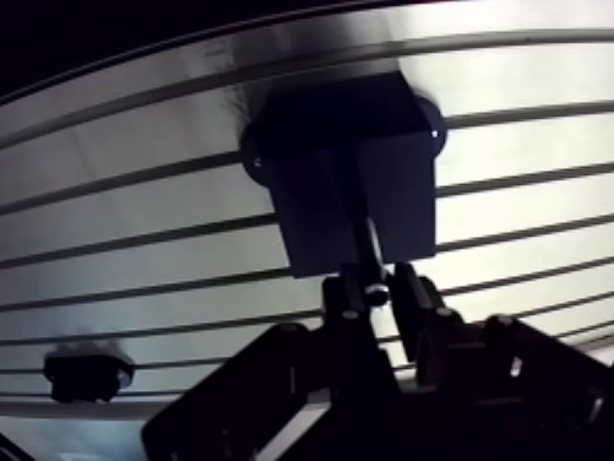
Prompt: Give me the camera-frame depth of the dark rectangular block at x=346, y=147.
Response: 19.4 centimeters

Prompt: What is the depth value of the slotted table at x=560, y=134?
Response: 26.7 centimeters

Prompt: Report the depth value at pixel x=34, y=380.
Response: 44.1 centimeters

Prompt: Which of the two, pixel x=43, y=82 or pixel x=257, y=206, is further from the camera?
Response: pixel x=257, y=206

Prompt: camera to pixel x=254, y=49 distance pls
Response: 23.2 centimeters

